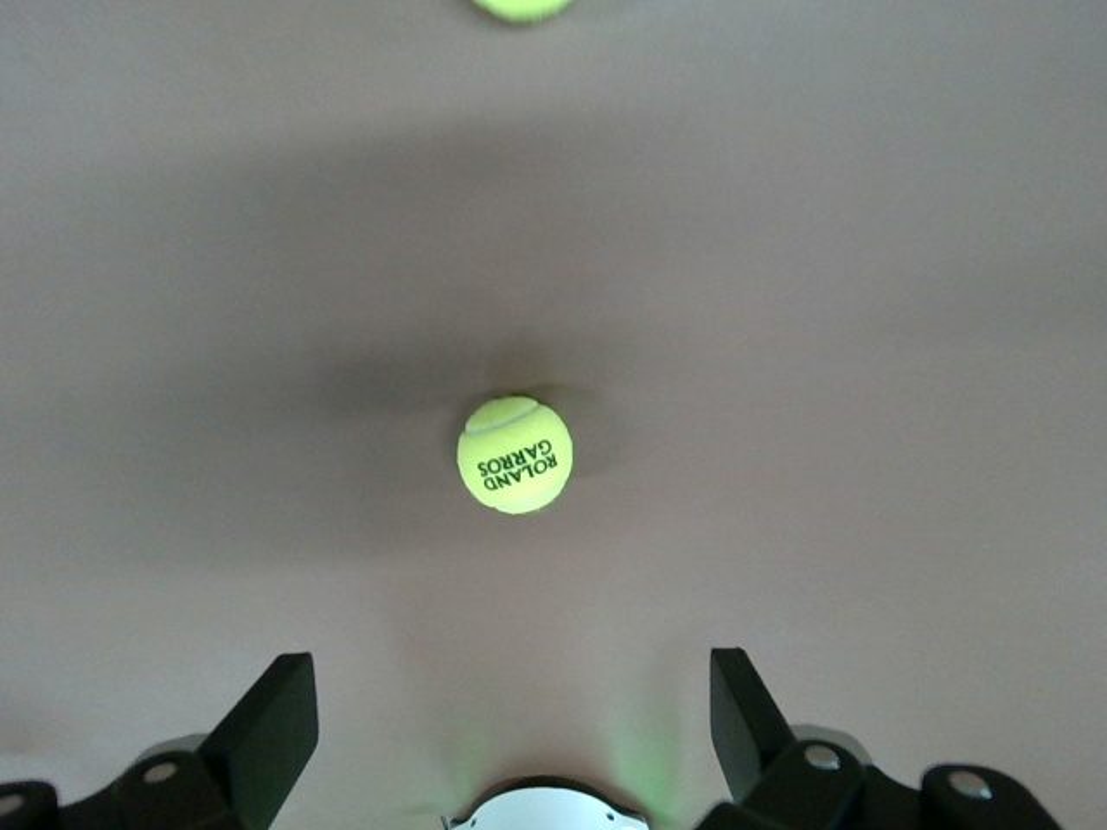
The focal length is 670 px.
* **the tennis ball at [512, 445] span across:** 6.5 centimeters
